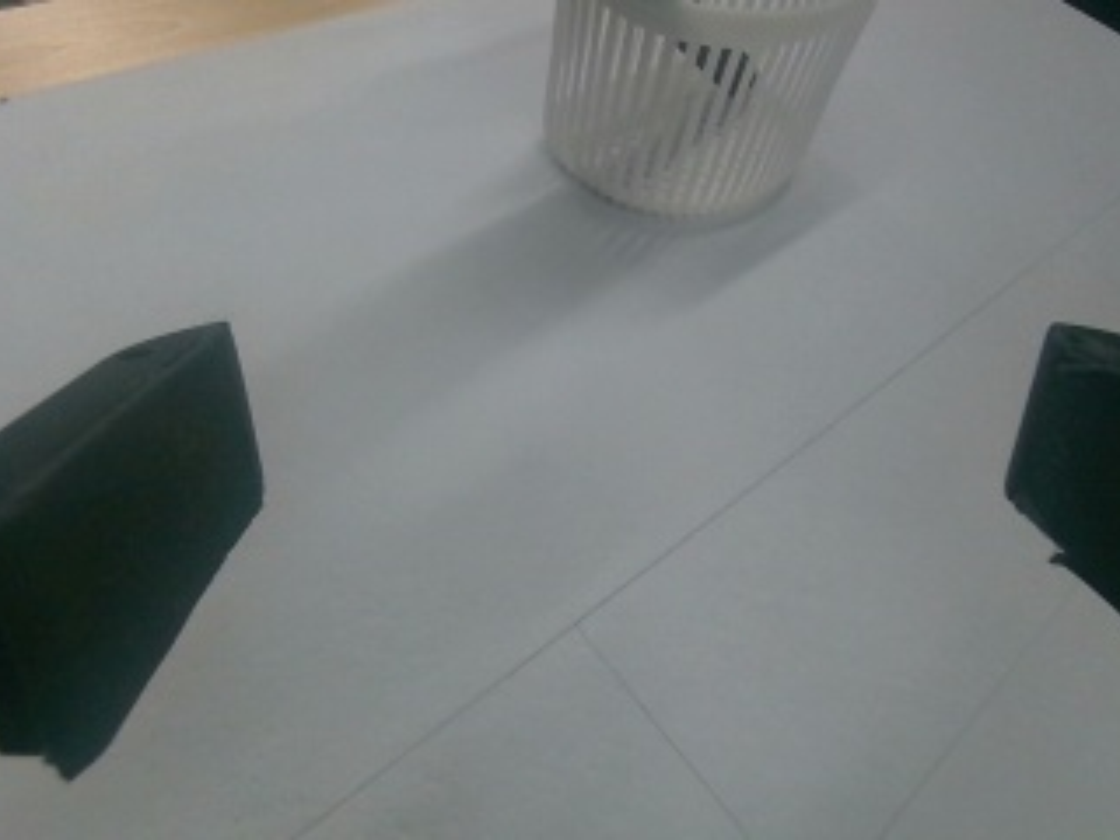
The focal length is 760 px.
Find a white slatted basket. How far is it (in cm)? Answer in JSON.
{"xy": [691, 78], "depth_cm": 25.8}
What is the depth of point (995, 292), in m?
0.330
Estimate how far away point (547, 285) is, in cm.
28.8
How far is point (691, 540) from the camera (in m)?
0.238
